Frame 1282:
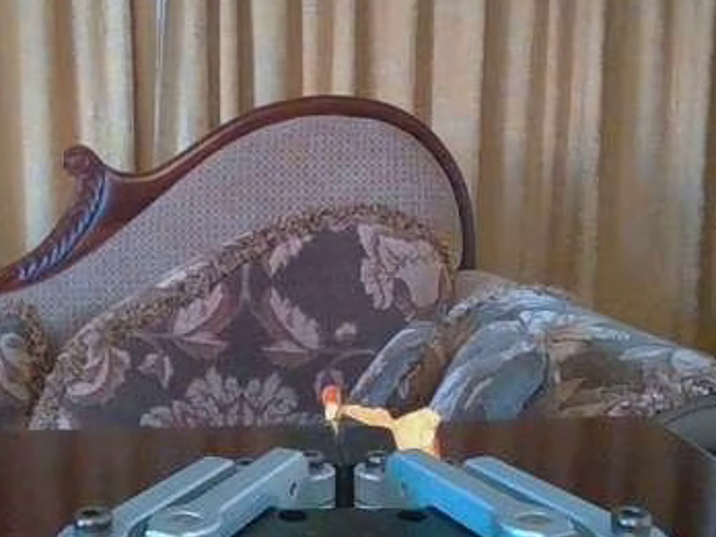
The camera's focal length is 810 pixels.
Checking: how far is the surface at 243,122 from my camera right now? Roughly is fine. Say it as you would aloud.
One hundred sixty-three centimetres.

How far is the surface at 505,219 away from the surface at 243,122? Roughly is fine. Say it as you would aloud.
Ninety-seven centimetres.

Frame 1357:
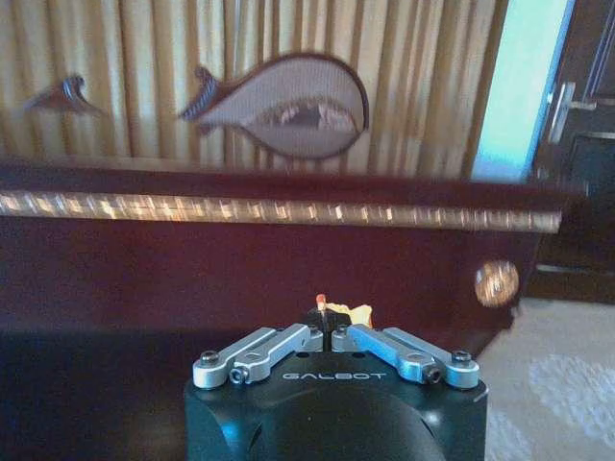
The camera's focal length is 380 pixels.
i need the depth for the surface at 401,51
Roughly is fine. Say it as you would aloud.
Two hundred thirty-two centimetres.

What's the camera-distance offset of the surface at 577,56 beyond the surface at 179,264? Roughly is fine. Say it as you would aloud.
One hundred nineteen centimetres.

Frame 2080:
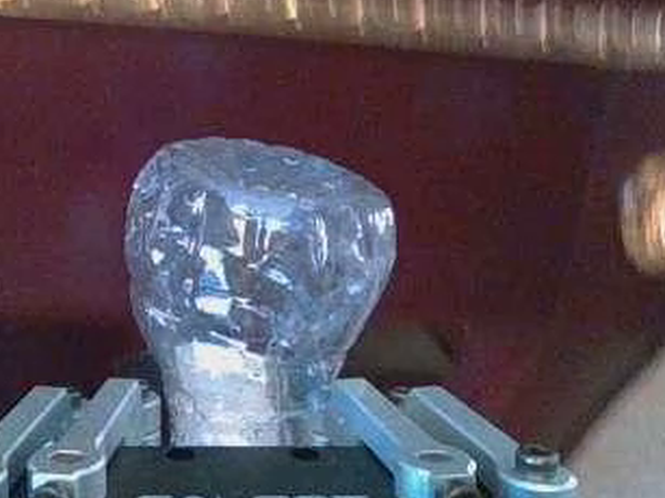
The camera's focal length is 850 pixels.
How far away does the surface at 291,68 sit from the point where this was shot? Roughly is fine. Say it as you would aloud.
Twenty-eight centimetres.

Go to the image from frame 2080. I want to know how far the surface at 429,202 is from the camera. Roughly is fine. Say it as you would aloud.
Thirty-two centimetres.

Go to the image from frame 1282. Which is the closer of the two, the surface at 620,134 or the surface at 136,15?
The surface at 136,15.

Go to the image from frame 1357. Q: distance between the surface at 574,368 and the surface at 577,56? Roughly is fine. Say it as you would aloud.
One hundred twenty-two centimetres.

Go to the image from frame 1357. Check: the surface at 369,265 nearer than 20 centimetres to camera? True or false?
False.

